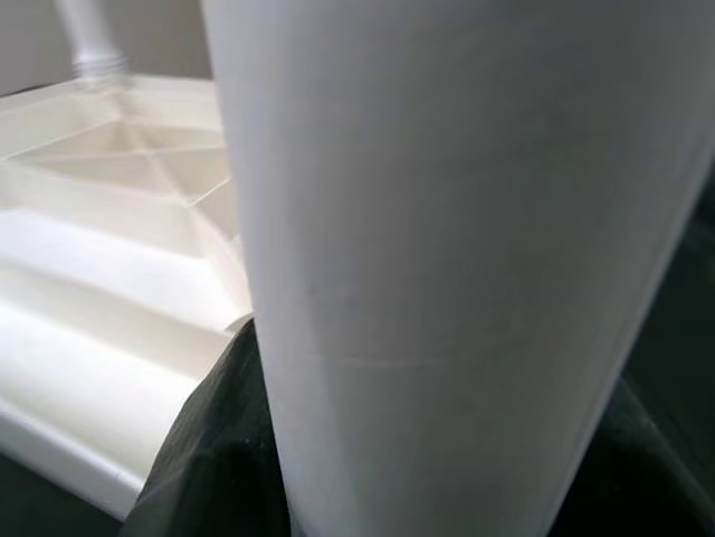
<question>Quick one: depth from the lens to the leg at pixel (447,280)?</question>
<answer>Roughly 5.3 centimeters.</answer>
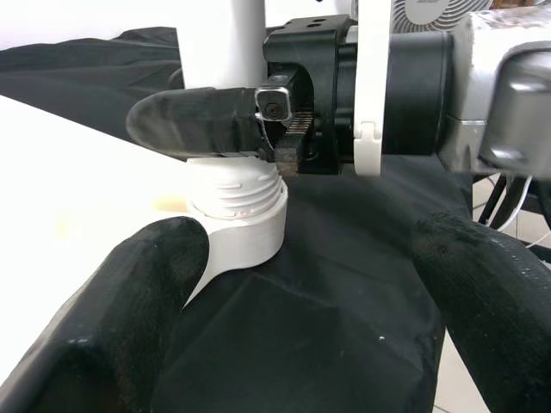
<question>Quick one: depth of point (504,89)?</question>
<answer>Roughly 10.2 centimeters.</answer>
